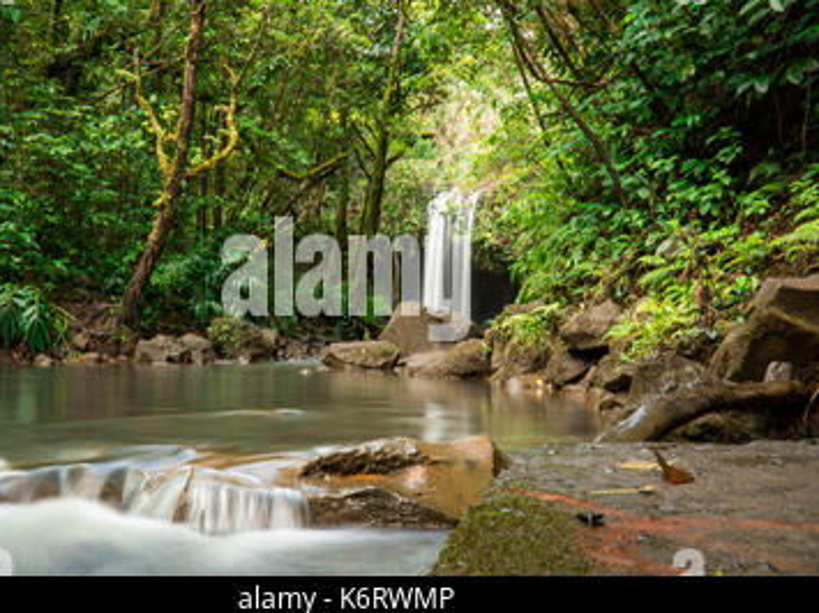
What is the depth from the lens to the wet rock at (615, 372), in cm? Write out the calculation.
Edge pixels: (592, 370), (632, 382)
Actual size across the view ≈ 32.1 cm
Size in pixels = sqrt((632 - 592)^2 + (382 - 370)^2) = 42 px
Focal length ≈ 590 px
Depth = focal length * actual size / size in pixels = 590 * 32.1 / 42 = 450.9 cm
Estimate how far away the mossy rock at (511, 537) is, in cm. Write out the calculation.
Edge pixels: (431, 569), (593, 569)
Actual size across the view ≈ 35.3 cm
Size in pixels = 593 - 431 = 162 px
Depth = focal length * actual size / size in pixels = 590 * 35.3 / 162 = 128.6 cm
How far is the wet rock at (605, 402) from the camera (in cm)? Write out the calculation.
Edge pixels: (585, 394), (623, 406)
Actual size across the view ≈ 30.6 cm
Size in pixels = sqrt((623 - 585)^2 + (406 - 394)^2) = 40 px
Depth = focal length * actual size / size in pixels = 590 * 30.6 / 40 = 451.4 cm
